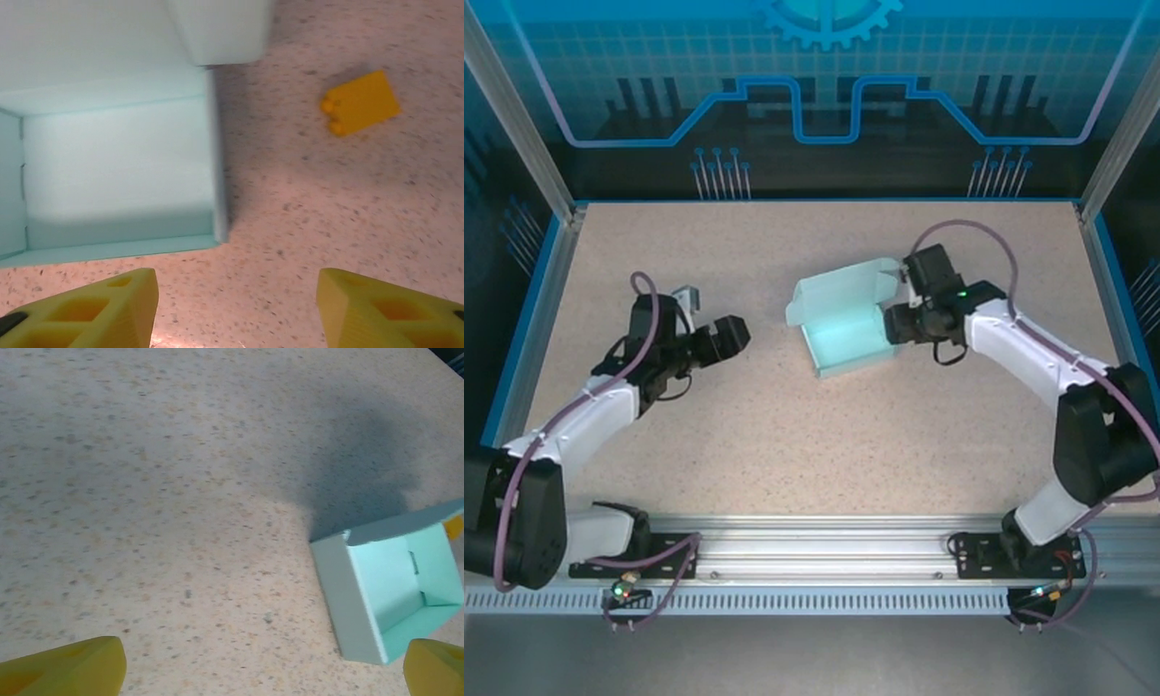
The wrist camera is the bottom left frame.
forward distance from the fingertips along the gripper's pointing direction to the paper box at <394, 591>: 19 cm
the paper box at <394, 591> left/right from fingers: 13 cm right
